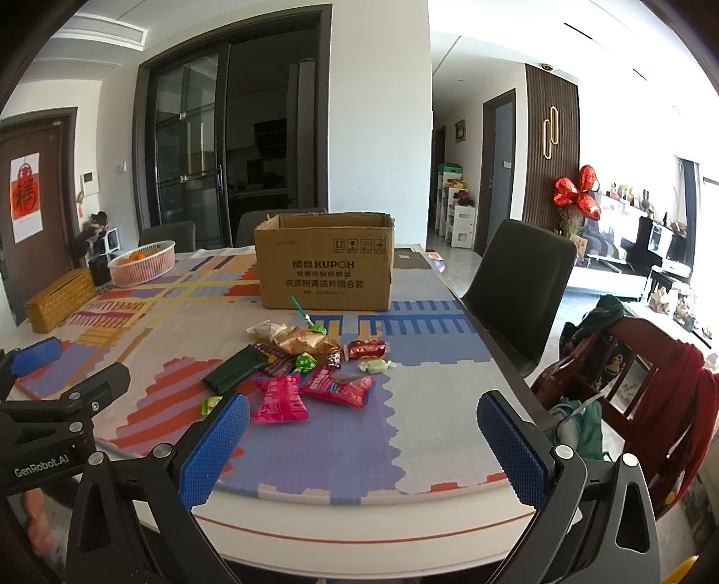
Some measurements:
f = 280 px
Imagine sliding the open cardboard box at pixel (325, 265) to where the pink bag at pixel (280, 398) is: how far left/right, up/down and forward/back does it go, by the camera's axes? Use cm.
Left 2.3 cm / down 16.2 cm / back 17.9 cm.
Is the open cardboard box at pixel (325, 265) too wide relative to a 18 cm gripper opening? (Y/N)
Y.
